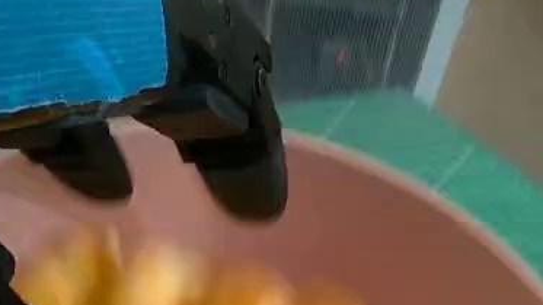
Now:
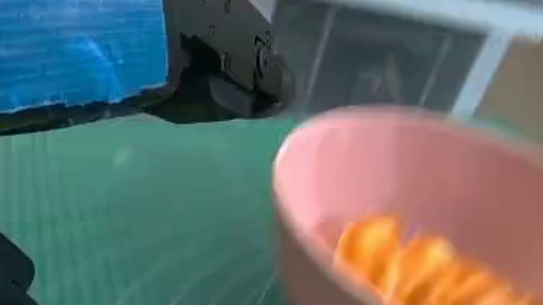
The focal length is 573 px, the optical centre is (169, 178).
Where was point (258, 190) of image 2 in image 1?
hidden
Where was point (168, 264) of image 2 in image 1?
out of view
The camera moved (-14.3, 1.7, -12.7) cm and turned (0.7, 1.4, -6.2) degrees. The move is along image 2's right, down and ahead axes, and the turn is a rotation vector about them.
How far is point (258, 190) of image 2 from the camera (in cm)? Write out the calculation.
Match in image 1: hidden, so can't triangulate
Depth by eye ~ 44.1 cm
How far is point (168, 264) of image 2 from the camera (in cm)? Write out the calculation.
Match in image 1: out of view, so can't triangulate
Depth by eye ~ 36.0 cm
